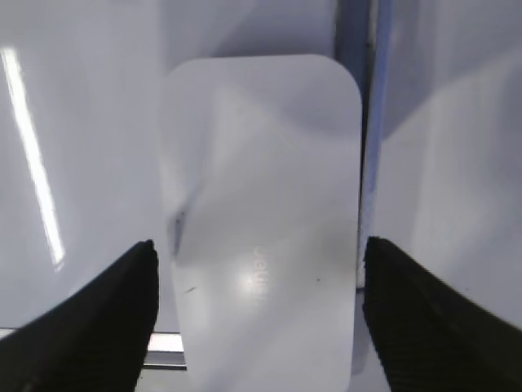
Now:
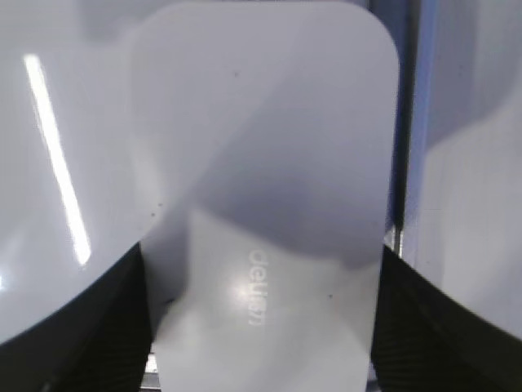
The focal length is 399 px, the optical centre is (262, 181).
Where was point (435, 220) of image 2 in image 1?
[390, 214]
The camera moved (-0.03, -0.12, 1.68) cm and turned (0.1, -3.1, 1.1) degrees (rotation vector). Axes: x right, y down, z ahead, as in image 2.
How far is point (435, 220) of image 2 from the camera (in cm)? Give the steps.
Match in image 1: (390, 214)
Lens distortion: small
Corrected for the turn = (390, 214) rotated by (-0.1, 3.1, -1.1) degrees = (415, 213)
Shift in x = 415 − 435 = -20 px
Pixels from centre = 415 − 262 = 153 px
Depth = (focal length × move right − pixels from centre × move ahead) / shift = (399 × (-0.03) − 153 × 1.68) / (-20) = (-11.97 − 257.04) / (-20) = -269.01 / (-20) = 13.5 cm
